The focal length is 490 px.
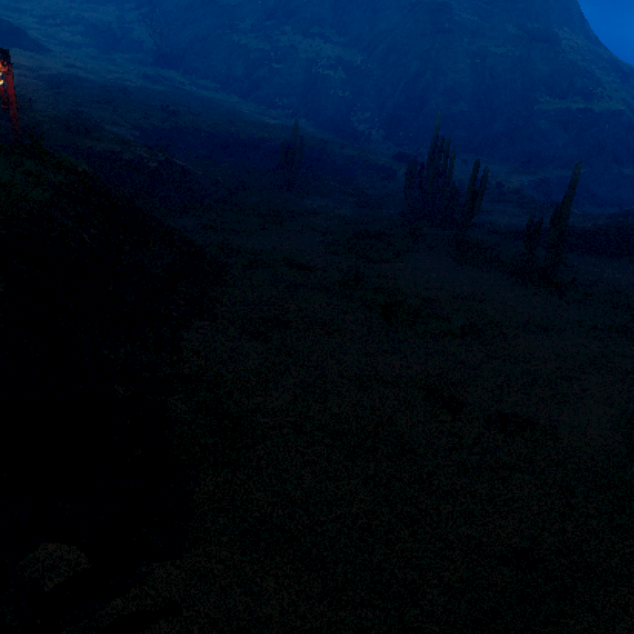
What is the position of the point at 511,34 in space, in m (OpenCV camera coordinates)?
(25.69, -36.86, 68.24)

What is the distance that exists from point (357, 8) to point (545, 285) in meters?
78.6

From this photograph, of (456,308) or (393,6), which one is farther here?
(393,6)

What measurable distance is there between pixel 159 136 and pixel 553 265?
26924 millimetres

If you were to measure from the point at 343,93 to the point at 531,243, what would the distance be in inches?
2050

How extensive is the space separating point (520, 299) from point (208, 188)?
17.4m

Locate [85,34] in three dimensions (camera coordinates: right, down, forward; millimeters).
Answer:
(-30355, -36789, 70259)

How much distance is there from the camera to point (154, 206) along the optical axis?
22.3 metres

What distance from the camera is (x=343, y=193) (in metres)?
36.9

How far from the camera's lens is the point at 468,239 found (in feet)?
75.0

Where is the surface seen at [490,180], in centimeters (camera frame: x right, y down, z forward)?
(1465, -1139, 4255)

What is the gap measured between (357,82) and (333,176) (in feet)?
100

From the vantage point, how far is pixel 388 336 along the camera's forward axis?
35.2 feet

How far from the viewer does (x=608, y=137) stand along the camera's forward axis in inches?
2108

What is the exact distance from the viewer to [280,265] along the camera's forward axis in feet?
51.3

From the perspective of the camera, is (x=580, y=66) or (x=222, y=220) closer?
(x=222, y=220)

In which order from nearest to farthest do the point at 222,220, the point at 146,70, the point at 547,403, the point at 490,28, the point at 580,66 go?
the point at 547,403, the point at 222,220, the point at 146,70, the point at 580,66, the point at 490,28

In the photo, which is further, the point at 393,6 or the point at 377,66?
the point at 393,6

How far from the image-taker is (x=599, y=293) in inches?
653

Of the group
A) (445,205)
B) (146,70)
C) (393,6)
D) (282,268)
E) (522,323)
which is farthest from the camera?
(393,6)

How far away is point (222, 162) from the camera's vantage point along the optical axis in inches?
1442

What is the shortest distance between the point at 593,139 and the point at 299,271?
168ft

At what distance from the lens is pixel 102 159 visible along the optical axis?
22252mm
